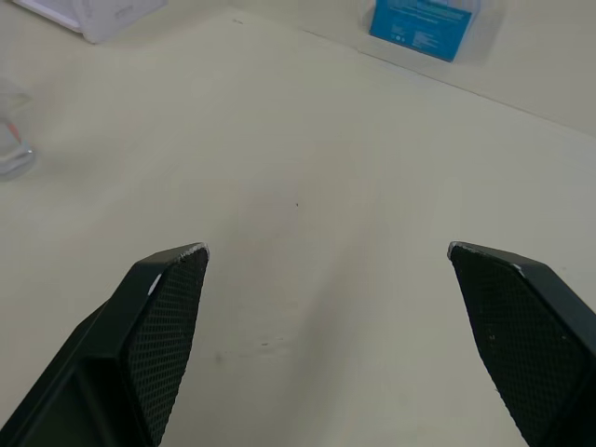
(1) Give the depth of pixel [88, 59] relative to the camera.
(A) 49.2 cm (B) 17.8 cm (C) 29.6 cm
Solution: C
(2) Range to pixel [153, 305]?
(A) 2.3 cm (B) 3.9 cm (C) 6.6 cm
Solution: C
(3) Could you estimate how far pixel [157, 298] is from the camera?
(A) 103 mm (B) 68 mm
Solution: B
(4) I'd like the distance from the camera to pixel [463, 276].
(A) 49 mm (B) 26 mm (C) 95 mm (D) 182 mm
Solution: C
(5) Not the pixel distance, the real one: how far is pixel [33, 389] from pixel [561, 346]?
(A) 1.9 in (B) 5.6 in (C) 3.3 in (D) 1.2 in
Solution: C
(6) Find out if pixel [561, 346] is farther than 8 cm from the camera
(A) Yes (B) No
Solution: B
